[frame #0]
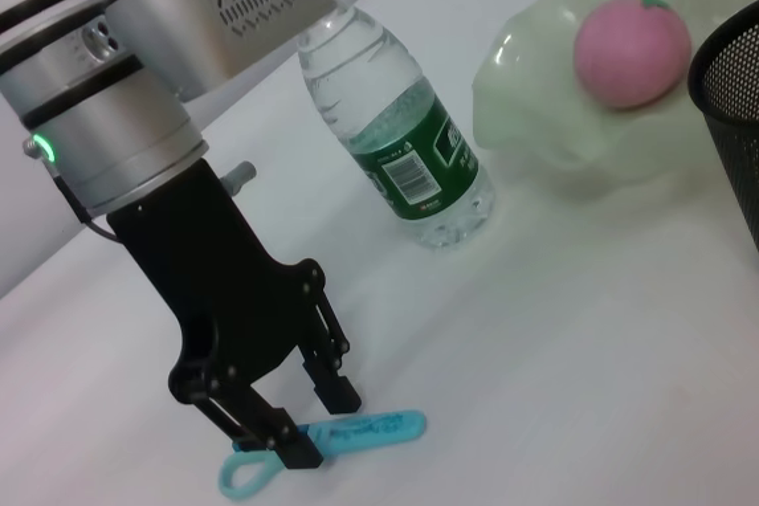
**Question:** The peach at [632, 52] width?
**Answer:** 0.065 meters

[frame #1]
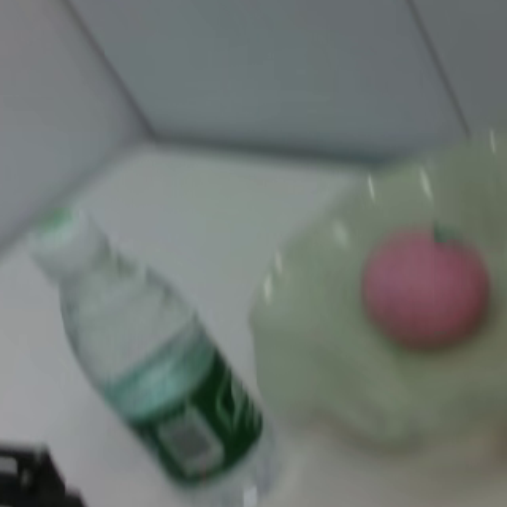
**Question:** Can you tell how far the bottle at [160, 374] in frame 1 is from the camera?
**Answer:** 0.436 meters

